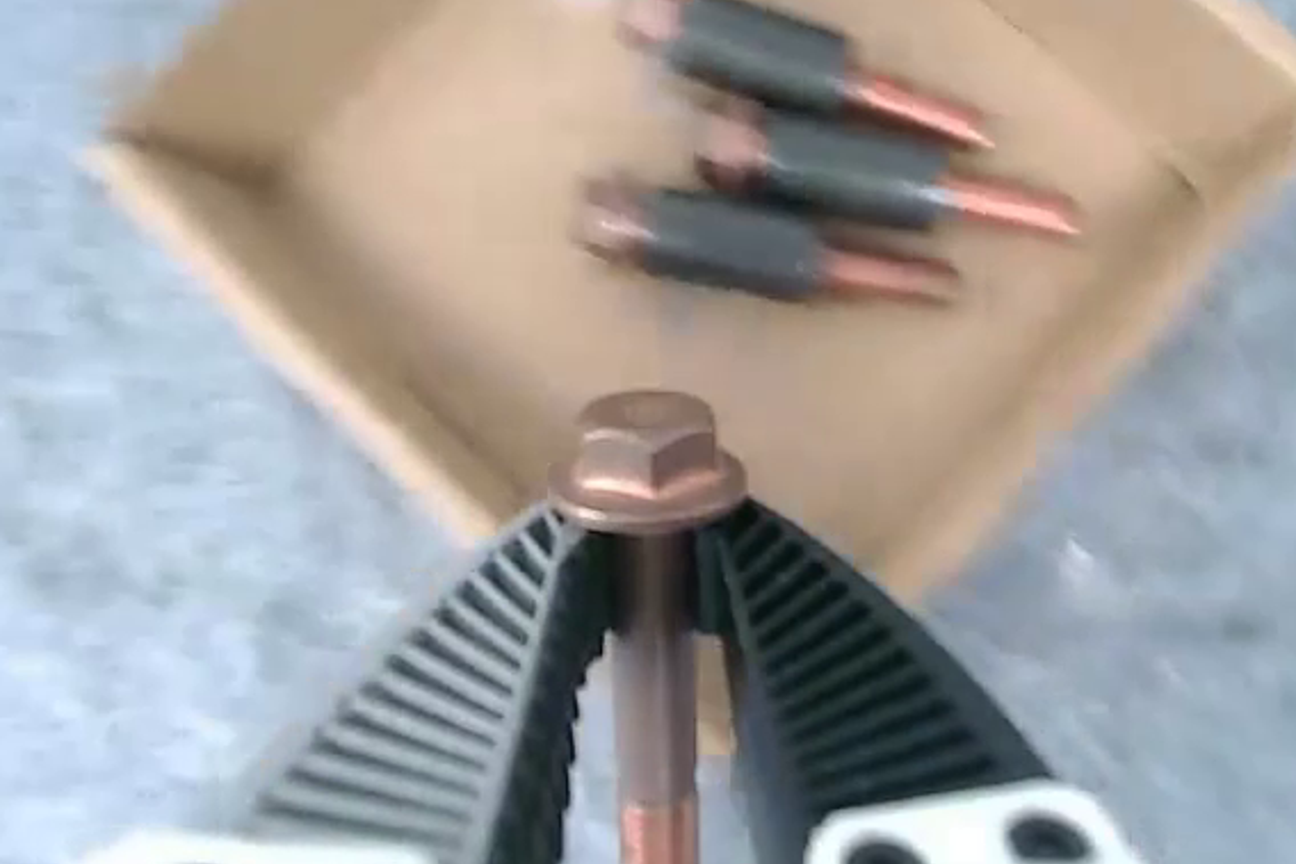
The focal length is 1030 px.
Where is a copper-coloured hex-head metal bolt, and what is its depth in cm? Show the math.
Pixel: (742, 46)
Endpoints: (624, 4), (987, 132)
Size in pixels = √((987 - 624)² + (132 - 4)²) = 385 px
True size ≈ 7.3 cm
Distance = focal length × true size / size in pixels = 1030 × 7.3 / 385 = 19.5 cm
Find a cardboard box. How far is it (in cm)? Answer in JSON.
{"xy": [361, 151], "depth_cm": 20.4}
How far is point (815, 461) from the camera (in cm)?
20.0
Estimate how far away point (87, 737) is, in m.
0.20
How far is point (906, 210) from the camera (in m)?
0.19
